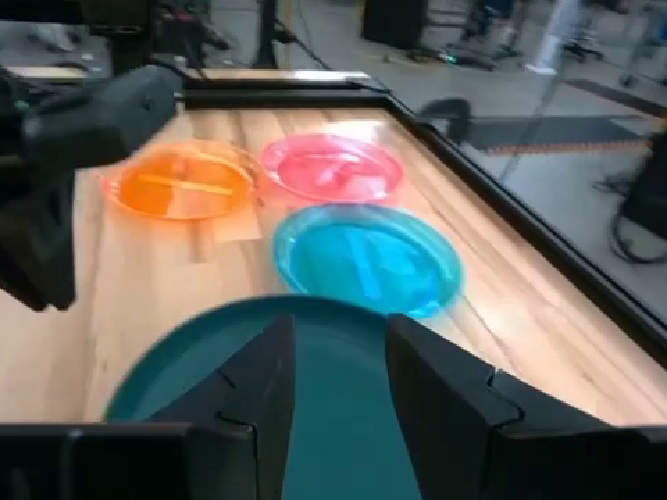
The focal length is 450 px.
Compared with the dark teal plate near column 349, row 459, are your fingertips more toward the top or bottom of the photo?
top
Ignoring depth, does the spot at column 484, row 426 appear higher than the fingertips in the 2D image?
no
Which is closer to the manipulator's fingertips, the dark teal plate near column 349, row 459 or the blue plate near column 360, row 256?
dark teal plate
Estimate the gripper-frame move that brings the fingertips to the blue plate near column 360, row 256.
0.037 m to the right, then 0.085 m down, then 0.270 m forward
